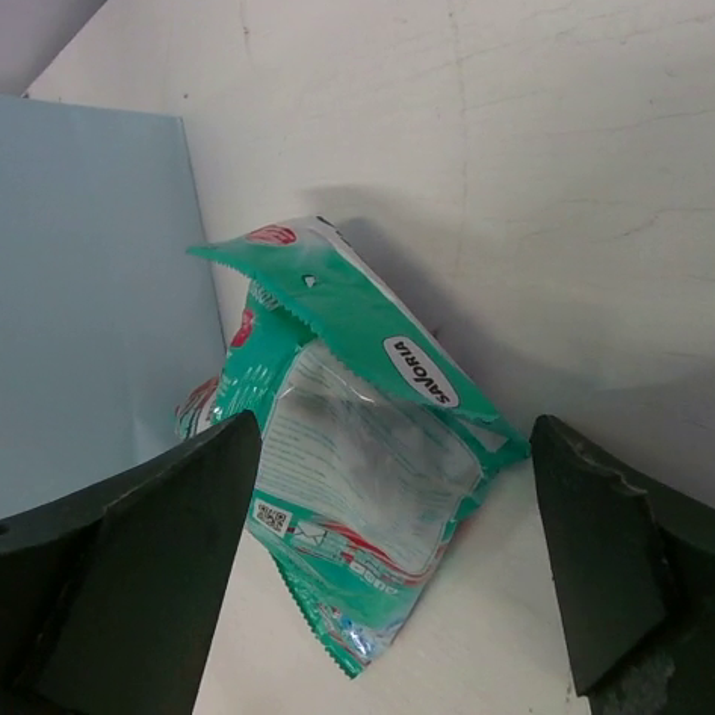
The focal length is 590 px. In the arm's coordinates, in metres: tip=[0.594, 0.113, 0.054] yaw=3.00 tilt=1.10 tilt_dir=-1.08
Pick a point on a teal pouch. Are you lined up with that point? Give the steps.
Teal pouch: pixel (386, 446)
Where the gripper would land if it went straight down: (397, 427)
Offset right in the picture ≈ 0.002 m
Offset up in the picture ≈ -0.005 m
Picture right, in the arm's axes = (cos(yaw), sin(yaw)) = (cos(3.00), sin(3.00)) = (-0.990, 0.141)
Picture up, in the arm's axes = (-sin(yaw), cos(yaw)) = (-0.141, -0.990)
Move = offset right × picture right + offset up × picture up = 0.002 × (-0.990, 0.141) + (-0.005) × (-0.141, -0.990) = (-0.001, 0.005) m
Target = tip + move = (0.594, 0.113) + (-0.001, 0.005) = (0.593, 0.118) m
Length of the move = √((-0.001)² + 0.005²) = 0.005 m
Lined up (within 0.02 m)? 0.005 < 0.02, so yes
